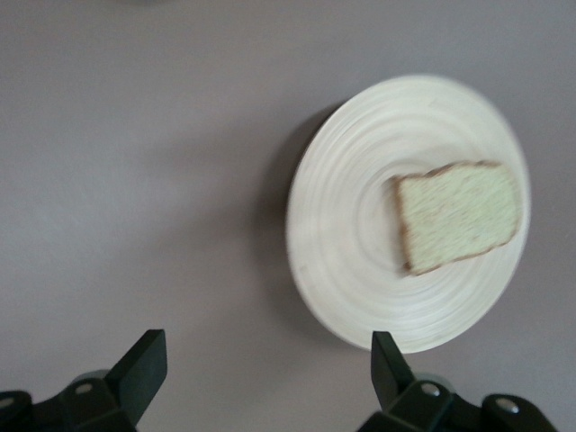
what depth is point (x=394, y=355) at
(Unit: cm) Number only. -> 12.7
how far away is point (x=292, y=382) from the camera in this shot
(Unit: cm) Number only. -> 41.1
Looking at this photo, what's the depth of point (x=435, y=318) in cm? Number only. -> 42.4
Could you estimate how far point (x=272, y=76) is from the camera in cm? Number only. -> 35.9
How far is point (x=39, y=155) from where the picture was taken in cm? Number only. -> 30.9
